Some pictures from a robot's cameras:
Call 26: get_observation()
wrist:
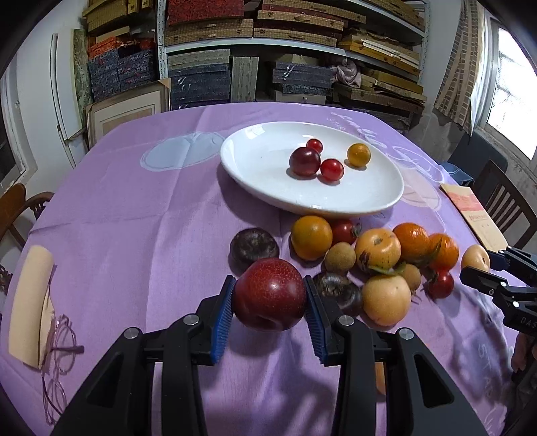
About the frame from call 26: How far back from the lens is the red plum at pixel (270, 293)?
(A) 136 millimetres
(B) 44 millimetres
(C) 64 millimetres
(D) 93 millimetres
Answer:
(D)
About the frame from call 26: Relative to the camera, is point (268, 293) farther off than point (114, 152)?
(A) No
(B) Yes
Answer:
(A)
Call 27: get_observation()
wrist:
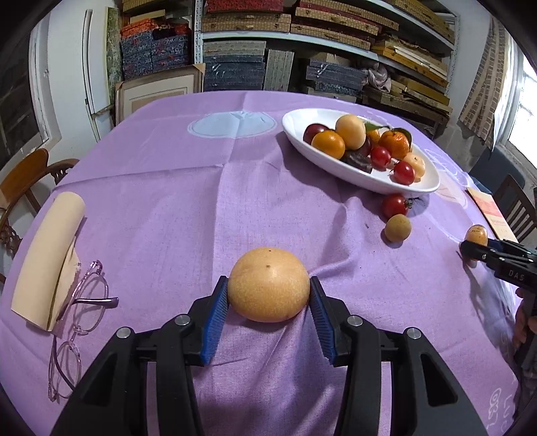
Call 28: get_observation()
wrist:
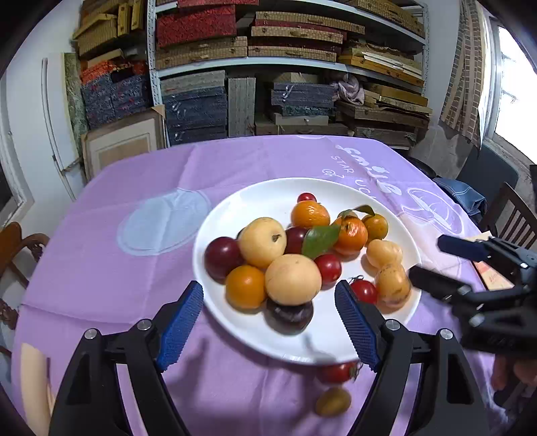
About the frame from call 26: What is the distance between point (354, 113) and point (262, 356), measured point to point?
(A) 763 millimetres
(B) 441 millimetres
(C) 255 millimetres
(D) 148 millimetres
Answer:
(A)
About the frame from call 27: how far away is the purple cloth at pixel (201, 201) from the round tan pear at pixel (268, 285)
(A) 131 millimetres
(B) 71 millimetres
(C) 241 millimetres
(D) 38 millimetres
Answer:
(A)
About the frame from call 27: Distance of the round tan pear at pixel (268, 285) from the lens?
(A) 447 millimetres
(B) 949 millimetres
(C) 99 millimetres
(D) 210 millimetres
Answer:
(C)
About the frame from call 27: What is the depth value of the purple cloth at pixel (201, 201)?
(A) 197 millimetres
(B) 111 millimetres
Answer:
(A)
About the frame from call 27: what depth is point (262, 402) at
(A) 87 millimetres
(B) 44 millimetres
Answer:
(A)
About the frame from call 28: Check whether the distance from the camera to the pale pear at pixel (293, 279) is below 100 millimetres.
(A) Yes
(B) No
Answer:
(B)
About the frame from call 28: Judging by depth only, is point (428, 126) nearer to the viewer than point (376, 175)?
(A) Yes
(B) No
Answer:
(B)
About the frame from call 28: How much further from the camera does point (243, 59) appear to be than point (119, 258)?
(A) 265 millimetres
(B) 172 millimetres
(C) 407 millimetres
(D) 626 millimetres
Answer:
(D)
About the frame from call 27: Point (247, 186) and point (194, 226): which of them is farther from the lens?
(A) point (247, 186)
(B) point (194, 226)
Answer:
(A)
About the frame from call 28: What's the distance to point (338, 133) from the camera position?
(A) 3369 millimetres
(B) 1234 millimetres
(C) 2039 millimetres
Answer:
(B)
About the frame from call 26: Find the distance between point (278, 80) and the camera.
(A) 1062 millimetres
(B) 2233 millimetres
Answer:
(A)
